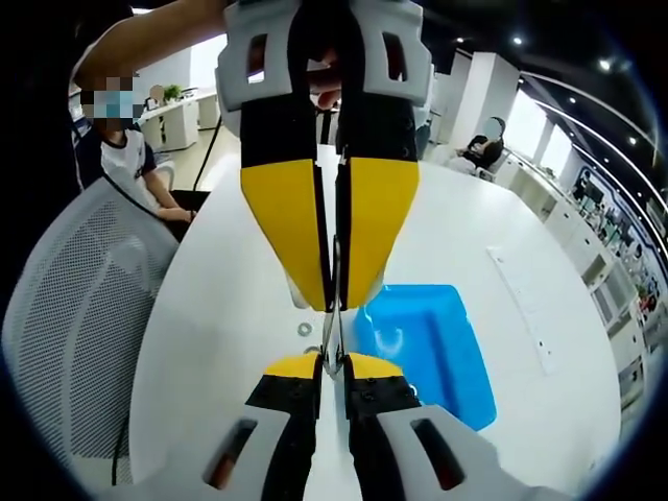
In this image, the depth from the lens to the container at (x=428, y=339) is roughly 9.2 inches.
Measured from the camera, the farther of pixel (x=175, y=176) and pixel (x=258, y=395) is pixel (x=175, y=176).
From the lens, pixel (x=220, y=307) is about 8.9 inches away.
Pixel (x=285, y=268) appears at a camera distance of 2.5 inches.
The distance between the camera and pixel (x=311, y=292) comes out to 2.6 inches.
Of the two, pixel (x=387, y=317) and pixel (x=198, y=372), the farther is pixel (x=387, y=317).
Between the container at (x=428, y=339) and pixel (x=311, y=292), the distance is 8.8 inches.
